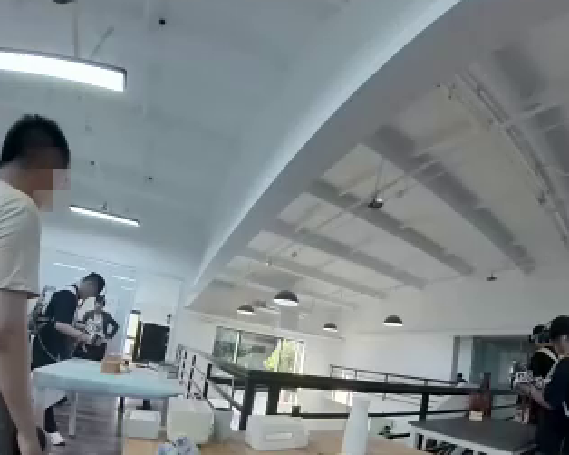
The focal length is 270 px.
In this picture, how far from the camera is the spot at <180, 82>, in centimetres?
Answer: 306.9
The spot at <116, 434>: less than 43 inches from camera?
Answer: No.
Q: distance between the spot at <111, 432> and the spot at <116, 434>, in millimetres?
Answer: 76
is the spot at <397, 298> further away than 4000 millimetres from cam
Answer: Yes.
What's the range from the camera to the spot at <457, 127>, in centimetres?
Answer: 280.6
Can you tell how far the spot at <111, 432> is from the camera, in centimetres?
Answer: 215.8
